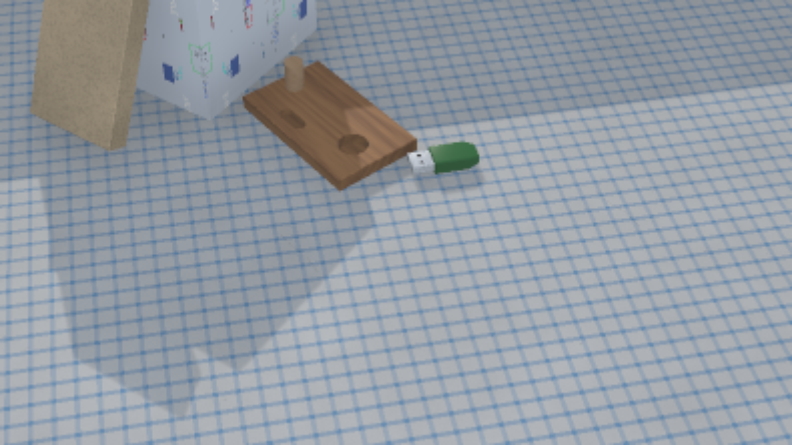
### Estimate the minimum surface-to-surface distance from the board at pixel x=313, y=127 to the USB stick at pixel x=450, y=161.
around 0.4 centimetres

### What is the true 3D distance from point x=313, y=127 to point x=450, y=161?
around 7.8 centimetres

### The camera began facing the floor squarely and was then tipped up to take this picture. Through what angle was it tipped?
around 45 degrees

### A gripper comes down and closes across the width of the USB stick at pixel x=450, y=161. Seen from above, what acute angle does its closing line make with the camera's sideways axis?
around 75 degrees

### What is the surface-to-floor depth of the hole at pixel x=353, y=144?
around 0.6 centimetres

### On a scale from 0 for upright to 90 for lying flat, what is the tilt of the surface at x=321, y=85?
around 90 degrees

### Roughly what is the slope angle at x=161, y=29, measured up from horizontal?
around 90 degrees

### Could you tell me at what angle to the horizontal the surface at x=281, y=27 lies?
around 90 degrees

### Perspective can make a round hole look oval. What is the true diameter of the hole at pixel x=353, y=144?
around 1.7 centimetres

